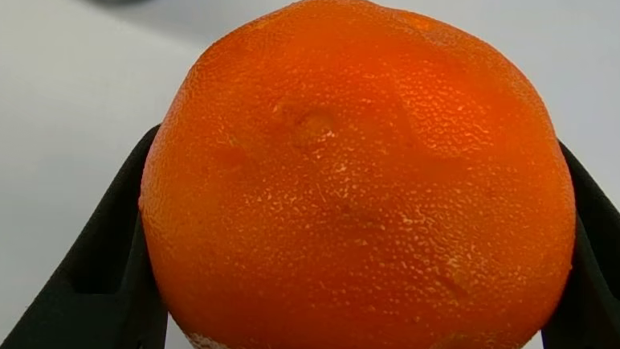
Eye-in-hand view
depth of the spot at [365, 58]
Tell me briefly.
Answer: The z-distance from the camera to the spot at [365, 58] is 7.4 cm.
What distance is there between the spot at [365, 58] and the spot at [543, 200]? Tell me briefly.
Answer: The spot at [365, 58] and the spot at [543, 200] sit about 3.3 cm from each other.
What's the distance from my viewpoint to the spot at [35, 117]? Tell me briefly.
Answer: The camera is separated from the spot at [35, 117] by 18.0 cm.
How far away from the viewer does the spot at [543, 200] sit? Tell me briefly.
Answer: From the viewpoint of this photo, the spot at [543, 200] is 7.5 cm away.
